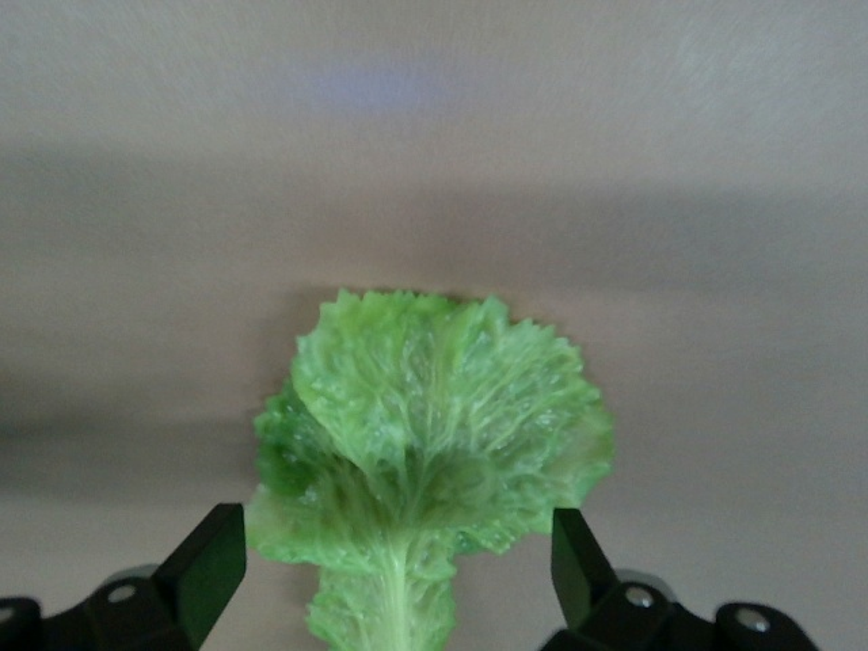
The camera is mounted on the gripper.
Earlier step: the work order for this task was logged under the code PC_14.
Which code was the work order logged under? PC_14
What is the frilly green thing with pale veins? It is a lettuce leaf.
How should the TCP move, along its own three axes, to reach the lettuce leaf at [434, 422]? right: 0.4 inches, up: 1.2 inches, forward: 0.1 inches
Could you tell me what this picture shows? A green lettuce leaf lies on a plain greyish-beige surface, with two black gripper fingers reaching in from the bottom corners.
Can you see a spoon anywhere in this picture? No, there isn't one.
